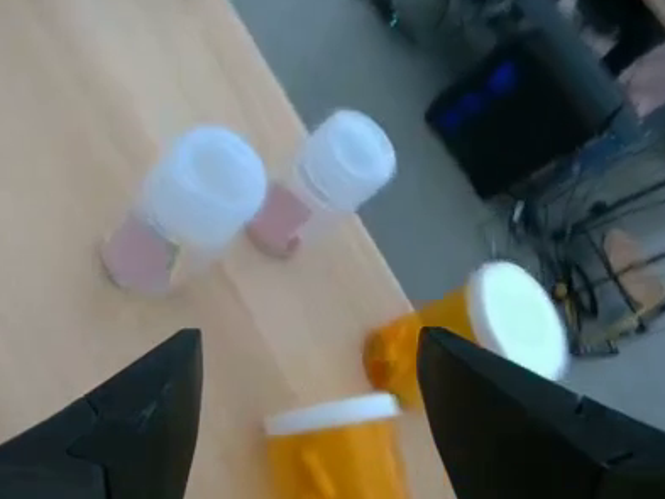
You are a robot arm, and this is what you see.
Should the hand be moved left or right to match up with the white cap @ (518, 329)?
Going by the photo, right.
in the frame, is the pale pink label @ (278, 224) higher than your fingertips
Yes.
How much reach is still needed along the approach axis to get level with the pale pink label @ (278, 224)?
Roughly 11.0 centimeters.
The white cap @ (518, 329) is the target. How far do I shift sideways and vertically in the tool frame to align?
You'd move 7.9 centimeters right and 3.4 centimeters down.
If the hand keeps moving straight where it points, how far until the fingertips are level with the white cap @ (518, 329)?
Roughly 7.1 centimeters.
